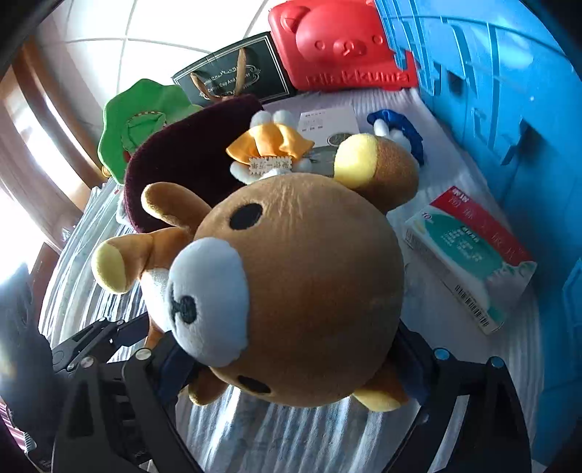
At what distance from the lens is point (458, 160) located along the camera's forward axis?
180 mm

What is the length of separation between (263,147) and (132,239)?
128mm

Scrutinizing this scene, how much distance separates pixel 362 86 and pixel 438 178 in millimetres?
297

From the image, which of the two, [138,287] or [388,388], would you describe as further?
[138,287]

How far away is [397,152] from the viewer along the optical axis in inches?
3.27

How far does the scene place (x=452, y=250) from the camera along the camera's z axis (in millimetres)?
123

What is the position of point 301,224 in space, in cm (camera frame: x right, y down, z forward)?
(0.3, -0.7, 7.0)

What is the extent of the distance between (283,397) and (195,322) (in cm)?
4.4

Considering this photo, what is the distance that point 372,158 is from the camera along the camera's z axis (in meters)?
0.082

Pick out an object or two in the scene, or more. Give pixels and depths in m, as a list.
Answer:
- medicine box [469,262]: 0.113 m
- paper card [329,122]: 0.234 m
- striped cloth [273,437]: 0.105 m

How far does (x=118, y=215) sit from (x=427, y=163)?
1.625 feet

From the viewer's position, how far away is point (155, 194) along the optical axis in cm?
10.6

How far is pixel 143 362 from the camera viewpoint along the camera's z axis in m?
0.062

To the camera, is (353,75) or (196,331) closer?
(196,331)

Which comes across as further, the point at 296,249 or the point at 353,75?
the point at 353,75

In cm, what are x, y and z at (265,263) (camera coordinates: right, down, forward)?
(-0.8, 0.5, 6.6)

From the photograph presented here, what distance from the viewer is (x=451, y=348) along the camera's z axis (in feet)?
0.339

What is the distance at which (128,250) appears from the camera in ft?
0.334
